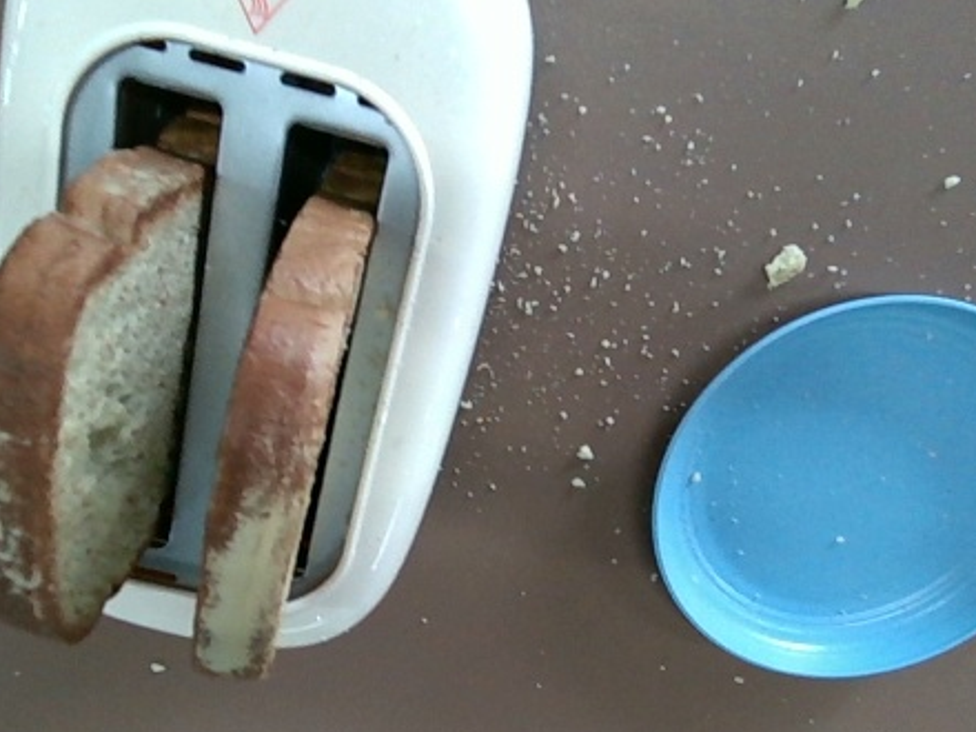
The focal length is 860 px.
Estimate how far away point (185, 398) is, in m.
0.243
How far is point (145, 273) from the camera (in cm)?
18.9
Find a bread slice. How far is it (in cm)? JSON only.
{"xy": [67, 413], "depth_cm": 16.7}
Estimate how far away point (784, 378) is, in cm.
38.6
